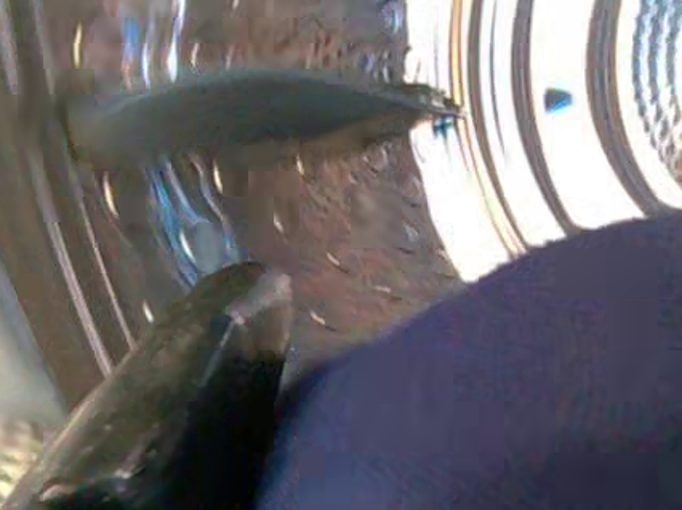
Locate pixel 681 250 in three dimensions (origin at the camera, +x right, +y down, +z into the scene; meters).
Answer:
(0.032, 0.000, 0.058)

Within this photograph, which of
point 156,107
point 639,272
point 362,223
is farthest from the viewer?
point 362,223

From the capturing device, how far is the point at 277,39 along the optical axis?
40.2 centimetres

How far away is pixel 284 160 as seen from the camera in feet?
1.349

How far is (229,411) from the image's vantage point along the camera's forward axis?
0.070 metres

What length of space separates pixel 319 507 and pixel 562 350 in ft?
0.093

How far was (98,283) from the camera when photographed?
10.97 inches

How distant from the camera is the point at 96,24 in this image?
0.290 m

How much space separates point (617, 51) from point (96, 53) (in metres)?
0.364

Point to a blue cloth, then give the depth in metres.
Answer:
[610,450], 0.054 metres

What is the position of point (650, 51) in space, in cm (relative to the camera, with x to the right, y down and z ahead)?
(22.9, -15.0, 45.9)

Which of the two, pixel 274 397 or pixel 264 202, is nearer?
pixel 274 397

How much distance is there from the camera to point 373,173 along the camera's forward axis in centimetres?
46.9

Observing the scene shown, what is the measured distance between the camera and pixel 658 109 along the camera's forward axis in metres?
0.468

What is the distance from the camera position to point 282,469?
7.1 cm

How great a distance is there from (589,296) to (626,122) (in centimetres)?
47.2

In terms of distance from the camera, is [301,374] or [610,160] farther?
[610,160]

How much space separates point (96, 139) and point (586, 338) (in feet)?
0.868
